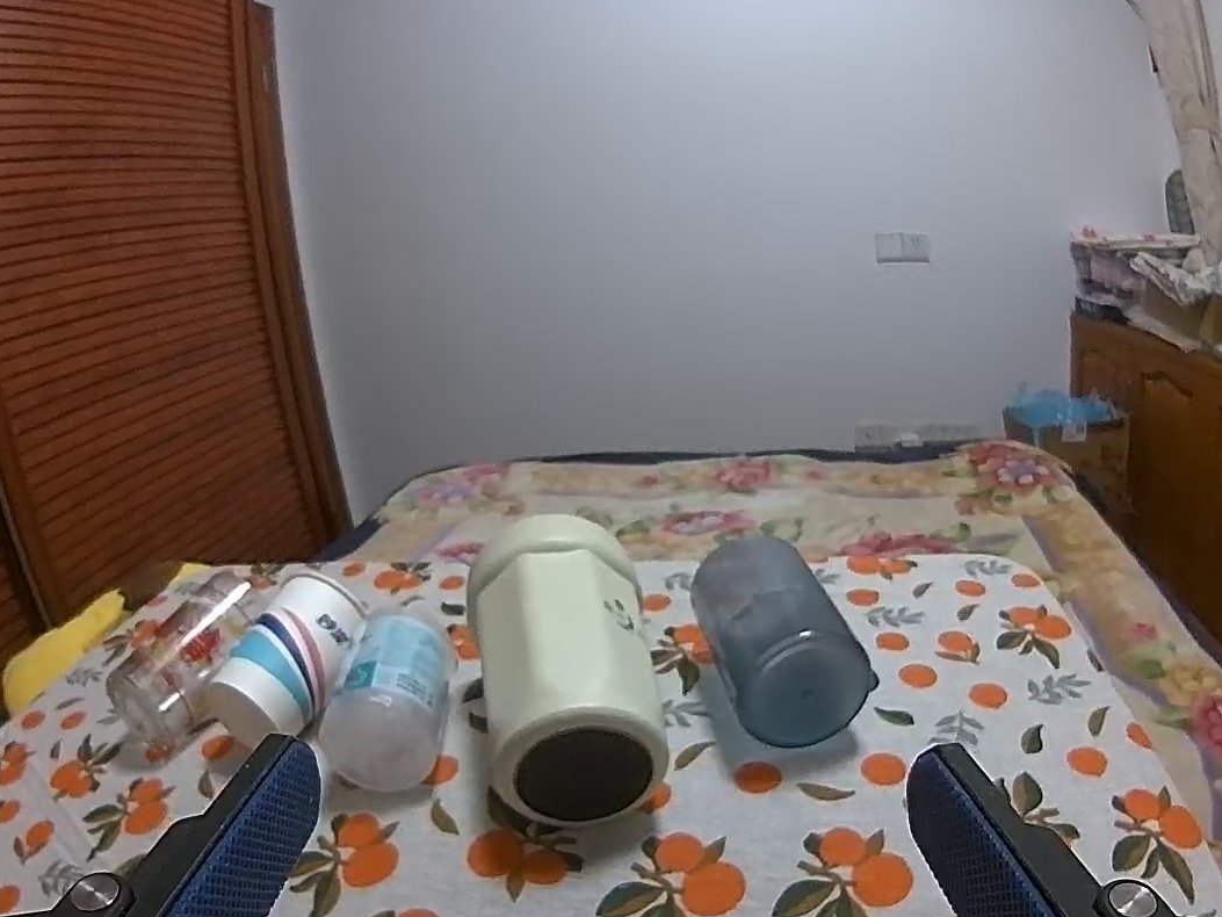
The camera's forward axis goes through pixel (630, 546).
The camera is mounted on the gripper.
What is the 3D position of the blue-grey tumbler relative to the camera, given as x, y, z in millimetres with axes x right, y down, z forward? 70, 46, 297
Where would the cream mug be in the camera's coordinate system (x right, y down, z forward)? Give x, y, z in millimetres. -17, 52, 266
